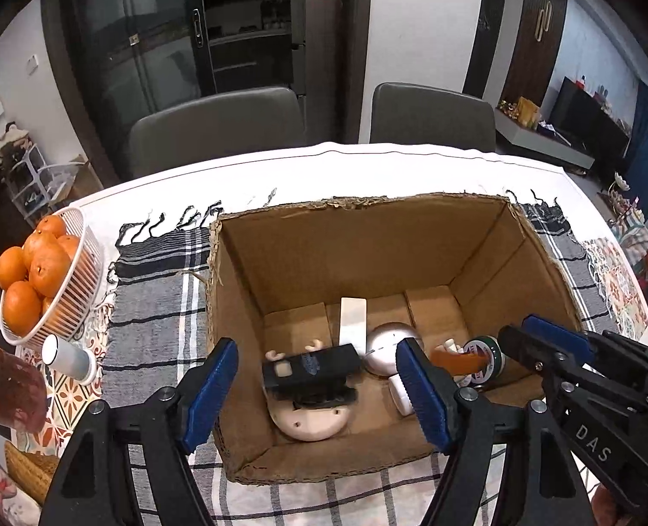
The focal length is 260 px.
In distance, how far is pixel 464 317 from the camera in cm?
26.8

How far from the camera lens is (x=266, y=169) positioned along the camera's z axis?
0.434 m

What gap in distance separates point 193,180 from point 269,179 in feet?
0.479

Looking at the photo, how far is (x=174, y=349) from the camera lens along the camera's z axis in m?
0.247

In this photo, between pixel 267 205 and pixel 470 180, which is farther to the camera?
pixel 470 180

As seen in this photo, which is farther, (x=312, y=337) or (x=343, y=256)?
(x=312, y=337)

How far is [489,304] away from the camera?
226 mm

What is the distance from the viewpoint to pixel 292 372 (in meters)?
0.172

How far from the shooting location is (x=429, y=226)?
196 millimetres

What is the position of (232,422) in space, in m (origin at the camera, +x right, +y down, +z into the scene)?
(-0.044, 0.076, 0.105)

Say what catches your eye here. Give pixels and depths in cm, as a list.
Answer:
- cardboard box (363, 203): 16.6 cm

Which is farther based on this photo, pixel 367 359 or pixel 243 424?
pixel 367 359

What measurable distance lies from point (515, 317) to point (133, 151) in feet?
2.198

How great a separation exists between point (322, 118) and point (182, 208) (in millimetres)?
1347

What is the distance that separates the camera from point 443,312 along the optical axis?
272 mm

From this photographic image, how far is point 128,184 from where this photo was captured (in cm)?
43.0

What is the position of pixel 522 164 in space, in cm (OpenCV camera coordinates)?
(52.9, -26.9, 52.2)

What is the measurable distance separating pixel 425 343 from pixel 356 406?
9.6cm
